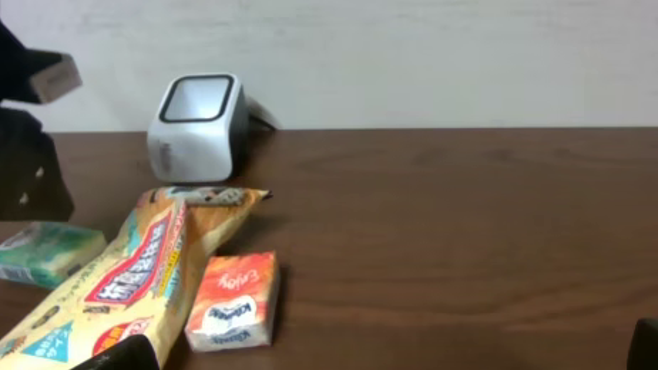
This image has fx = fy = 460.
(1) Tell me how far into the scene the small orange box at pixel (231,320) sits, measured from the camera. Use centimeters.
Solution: 29.0 cm
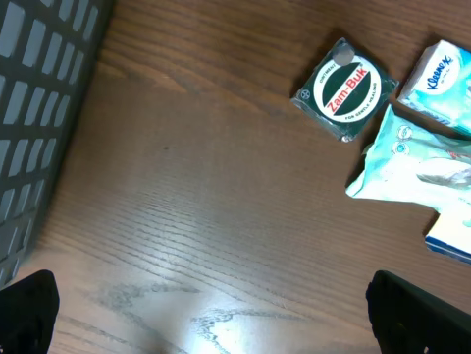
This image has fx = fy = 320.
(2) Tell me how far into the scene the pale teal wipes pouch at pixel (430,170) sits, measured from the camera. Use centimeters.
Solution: 25.8 cm
